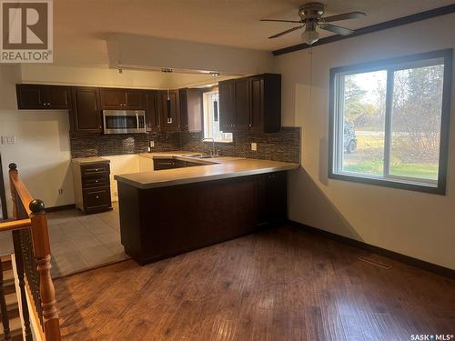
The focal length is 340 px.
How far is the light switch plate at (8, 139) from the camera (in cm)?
534.4
